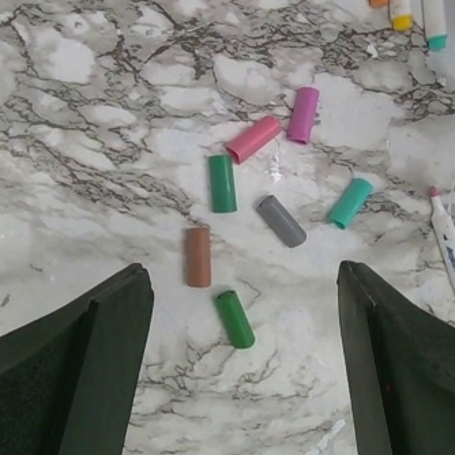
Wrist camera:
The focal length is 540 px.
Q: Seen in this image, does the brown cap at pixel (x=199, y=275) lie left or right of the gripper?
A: left
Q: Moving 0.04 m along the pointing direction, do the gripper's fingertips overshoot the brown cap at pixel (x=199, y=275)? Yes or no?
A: No
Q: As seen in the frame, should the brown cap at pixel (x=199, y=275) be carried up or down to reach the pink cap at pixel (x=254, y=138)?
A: up
